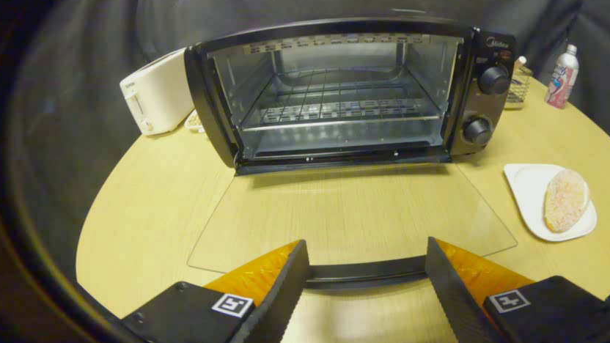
> So how far away from us is point [356, 296] in this picture? Give it in mm. A rough figure will do. Tell me briefly.
Looks like 193 millimetres.
> What's the 3D distance point [356, 296] to point [534, 196]? Give it in mm. A rough figure will do. Answer in a sentence.
My estimate is 251 millimetres.
> Tell me: point [369, 4] or point [534, 196], which is nearer the camera? Tell me briefly.
Going with point [534, 196].
> Could you estimate how far point [446, 282] is from the camera? Give it in mm. A rough figure will do. Answer in a sentence.
It's about 92 millimetres away.
